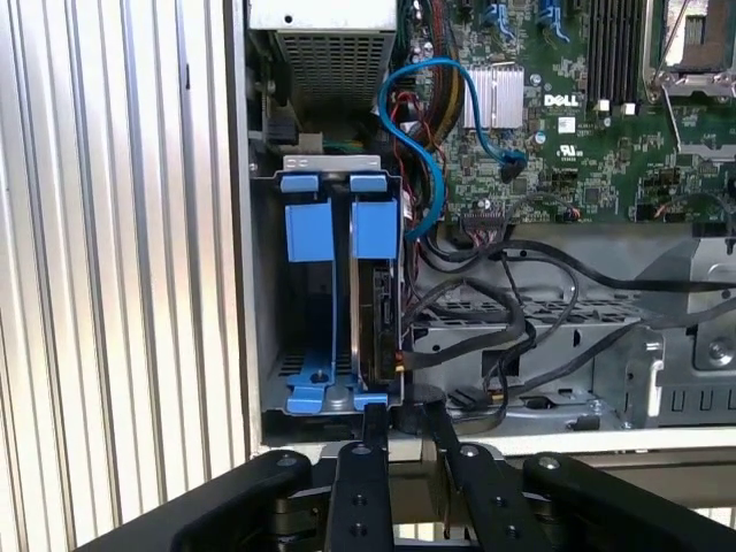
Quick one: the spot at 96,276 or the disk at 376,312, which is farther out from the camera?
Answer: That's the spot at 96,276.
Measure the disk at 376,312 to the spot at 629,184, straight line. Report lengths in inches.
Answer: Looks like 10.3 in.
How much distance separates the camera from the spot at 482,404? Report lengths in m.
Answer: Estimated at 0.270 m.
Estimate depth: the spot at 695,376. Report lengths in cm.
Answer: About 29.1 cm from the camera.
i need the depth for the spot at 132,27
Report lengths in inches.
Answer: Close to 13.2 in.
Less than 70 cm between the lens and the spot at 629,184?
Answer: yes
